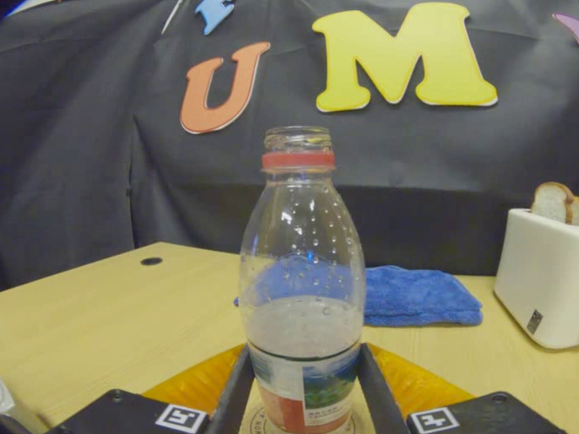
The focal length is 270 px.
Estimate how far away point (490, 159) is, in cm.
36.7
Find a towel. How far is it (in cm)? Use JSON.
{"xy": [414, 296], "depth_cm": 36.3}
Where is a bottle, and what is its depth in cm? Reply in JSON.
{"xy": [302, 258], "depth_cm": 9.2}
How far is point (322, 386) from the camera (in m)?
0.10
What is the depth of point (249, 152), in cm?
59.8
